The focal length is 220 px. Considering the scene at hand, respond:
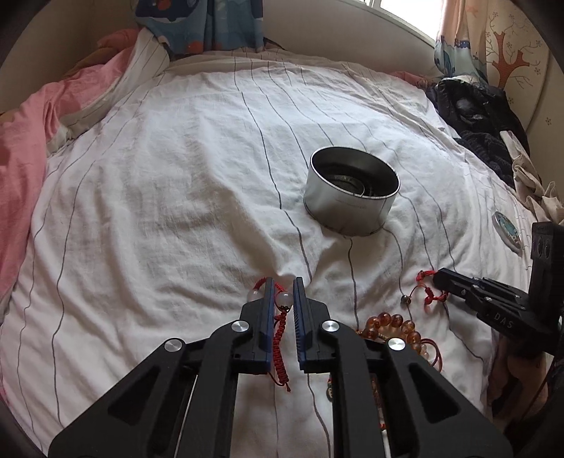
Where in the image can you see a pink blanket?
(32, 140)

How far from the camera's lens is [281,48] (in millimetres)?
733

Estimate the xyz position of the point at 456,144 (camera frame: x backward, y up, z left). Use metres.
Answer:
(-0.458, 0.260, -0.534)

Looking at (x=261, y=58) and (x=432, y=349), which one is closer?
(x=432, y=349)

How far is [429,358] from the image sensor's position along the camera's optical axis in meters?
0.126

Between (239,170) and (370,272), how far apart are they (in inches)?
6.31

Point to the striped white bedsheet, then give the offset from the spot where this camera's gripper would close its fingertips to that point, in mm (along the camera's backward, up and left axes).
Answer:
(176,175), offset (-62, 88, 102)

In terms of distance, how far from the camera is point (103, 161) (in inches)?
7.54

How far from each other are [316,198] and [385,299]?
0.112 meters

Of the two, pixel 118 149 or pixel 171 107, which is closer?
pixel 118 149

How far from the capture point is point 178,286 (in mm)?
136

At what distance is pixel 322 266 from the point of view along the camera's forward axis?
16.7 cm

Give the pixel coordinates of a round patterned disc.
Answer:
[508, 231]

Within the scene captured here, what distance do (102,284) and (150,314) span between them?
53mm

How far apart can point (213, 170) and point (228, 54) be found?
0.712 metres

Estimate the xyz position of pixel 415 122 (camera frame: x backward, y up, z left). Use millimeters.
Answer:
(-519, 334, -420)

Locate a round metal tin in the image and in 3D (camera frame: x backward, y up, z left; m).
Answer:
(345, 210), at (-0.187, 0.018, -0.058)

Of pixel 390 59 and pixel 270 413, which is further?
pixel 390 59

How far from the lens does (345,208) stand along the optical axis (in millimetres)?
185

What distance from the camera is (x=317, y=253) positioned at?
15.9cm

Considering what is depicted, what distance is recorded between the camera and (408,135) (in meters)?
0.444
